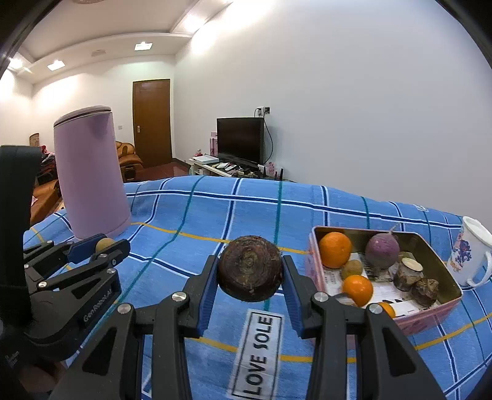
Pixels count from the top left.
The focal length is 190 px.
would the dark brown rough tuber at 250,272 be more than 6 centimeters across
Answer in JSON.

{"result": false}

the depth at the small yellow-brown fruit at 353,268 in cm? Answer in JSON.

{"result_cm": 19.5}

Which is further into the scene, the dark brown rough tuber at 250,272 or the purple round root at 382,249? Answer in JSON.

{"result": "purple round root"}

